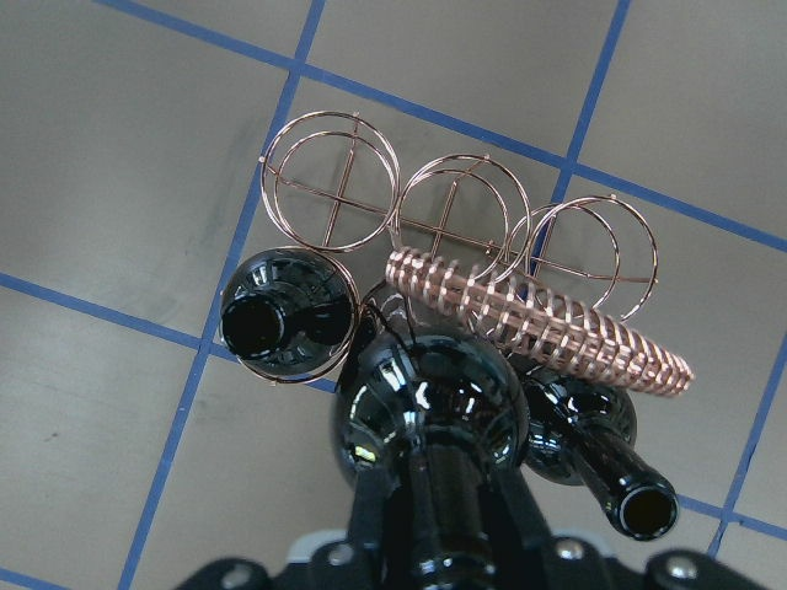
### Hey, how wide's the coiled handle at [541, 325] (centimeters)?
1.9 cm.

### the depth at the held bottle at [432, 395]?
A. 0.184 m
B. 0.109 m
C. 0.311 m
A

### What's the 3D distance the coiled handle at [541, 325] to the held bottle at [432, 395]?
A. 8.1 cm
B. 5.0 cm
B

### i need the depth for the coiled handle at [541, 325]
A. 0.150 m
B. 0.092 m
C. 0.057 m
A

